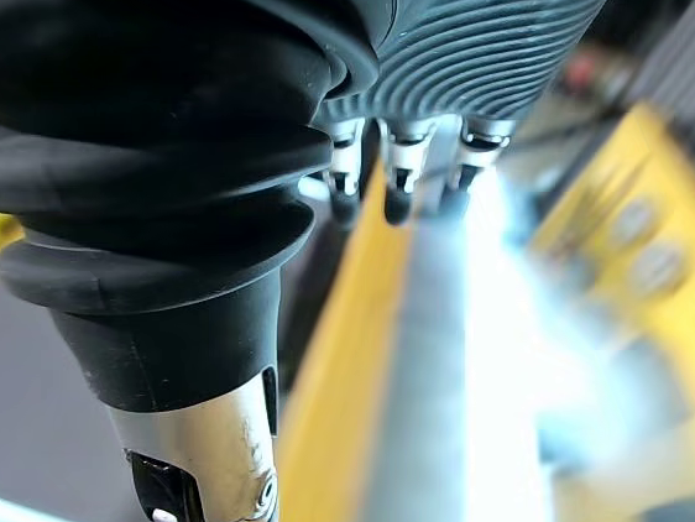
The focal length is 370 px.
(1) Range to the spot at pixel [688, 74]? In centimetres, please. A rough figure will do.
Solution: Around 82 cm.
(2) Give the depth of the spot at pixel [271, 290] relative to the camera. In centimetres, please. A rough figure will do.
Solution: That's 8 cm.
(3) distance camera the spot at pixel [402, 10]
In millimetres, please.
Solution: Close to 71 mm.
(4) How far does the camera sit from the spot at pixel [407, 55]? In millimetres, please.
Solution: The camera is 89 mm from the spot at pixel [407, 55].
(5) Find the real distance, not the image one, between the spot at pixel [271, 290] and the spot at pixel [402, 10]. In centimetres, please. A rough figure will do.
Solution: It comes to 6 cm.
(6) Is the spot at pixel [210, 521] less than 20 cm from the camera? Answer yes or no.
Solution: yes
